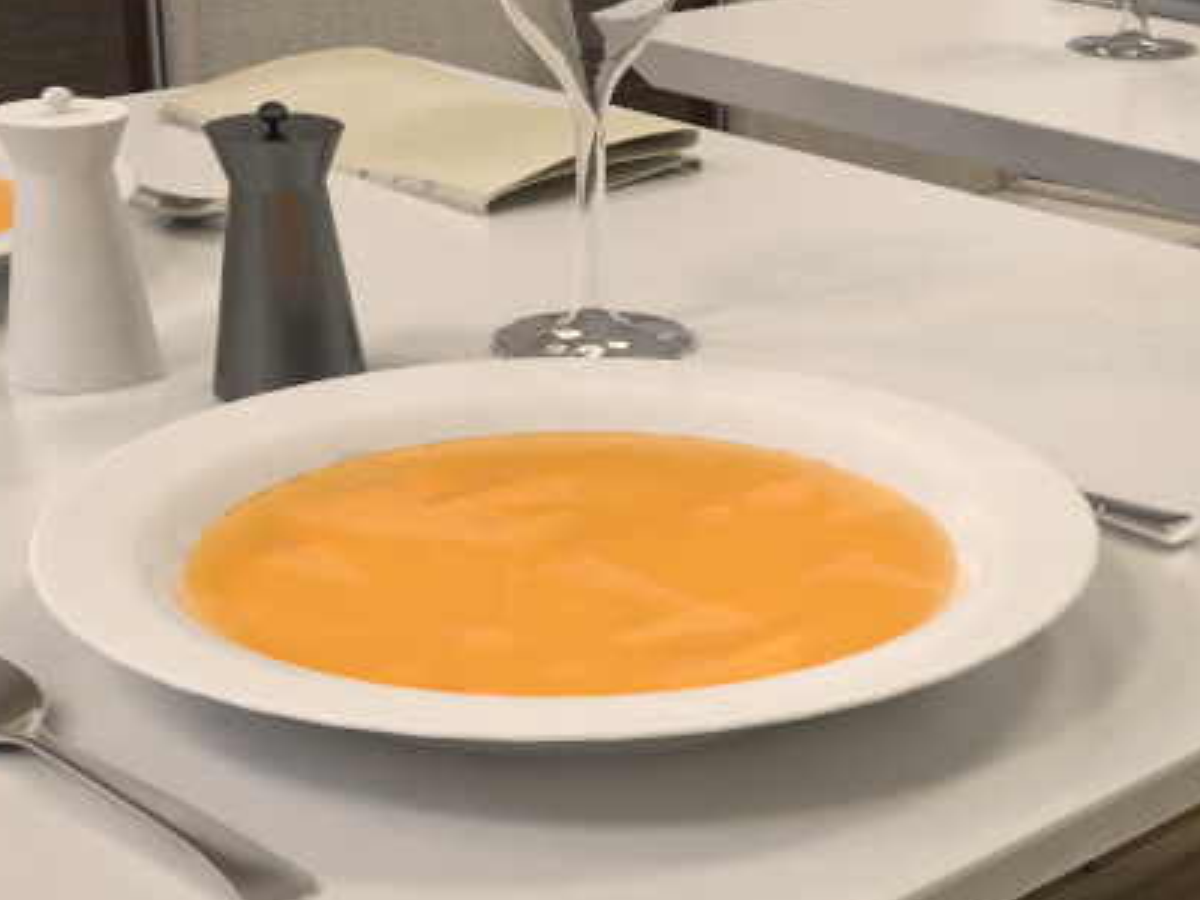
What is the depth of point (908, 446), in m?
0.80
